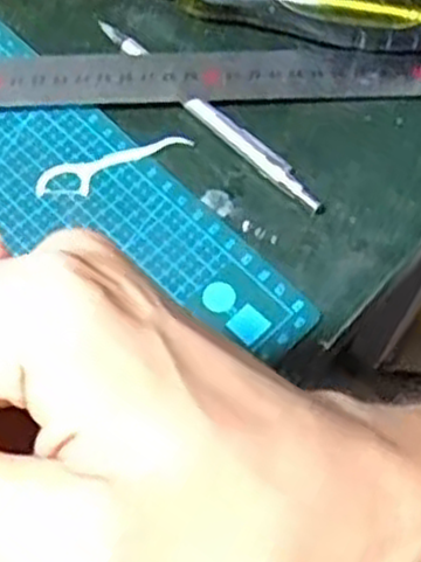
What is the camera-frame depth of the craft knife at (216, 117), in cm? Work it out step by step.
Edge pixels: (98, 26), (322, 209)
Actual size across the line of sight ≈ 13.4 cm
Size in pixels = √((322 − 98)² + (209 − 26)²) = 289 px
Focal length ≈ 880 px
Distance from the camera = focal length × actual size / size in pixels = 880 × 13.4 / 289 = 40.8 cm
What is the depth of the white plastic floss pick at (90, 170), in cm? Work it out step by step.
Edge pixels: (35, 186), (192, 146)
Actual size across the line of sight ≈ 7.3 cm
Size in pixels = √((192 − 35)² + (186 − 146)²) = 162 px
Distance from the camera = focal length × actual size / size in pixels = 880 × 7.3 / 162 = 39.7 cm
